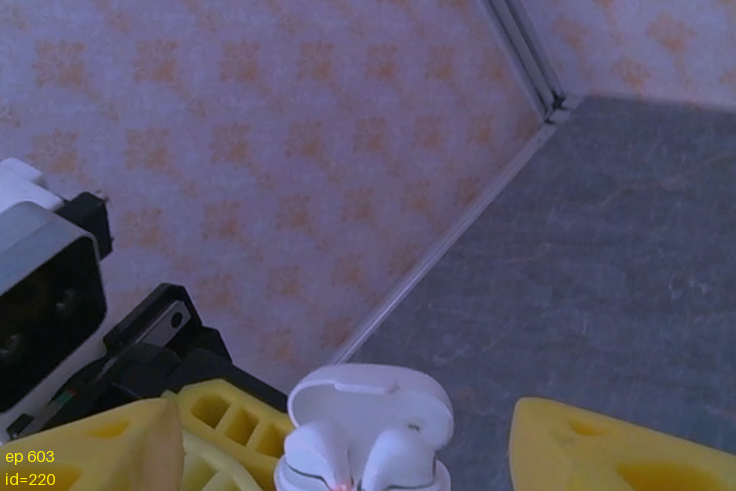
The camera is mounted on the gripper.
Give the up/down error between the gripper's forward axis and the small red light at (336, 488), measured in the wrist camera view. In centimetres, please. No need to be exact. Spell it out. down by five centimetres
